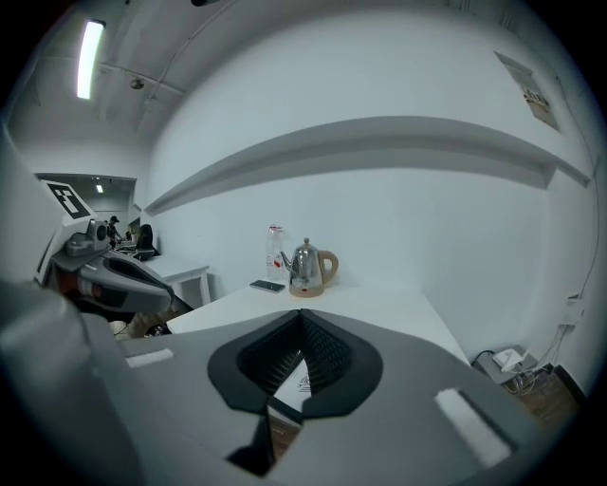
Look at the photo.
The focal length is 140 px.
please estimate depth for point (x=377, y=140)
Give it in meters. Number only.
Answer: 0.515
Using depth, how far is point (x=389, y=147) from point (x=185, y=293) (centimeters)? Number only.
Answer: 244.2
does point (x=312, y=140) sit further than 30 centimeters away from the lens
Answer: Yes
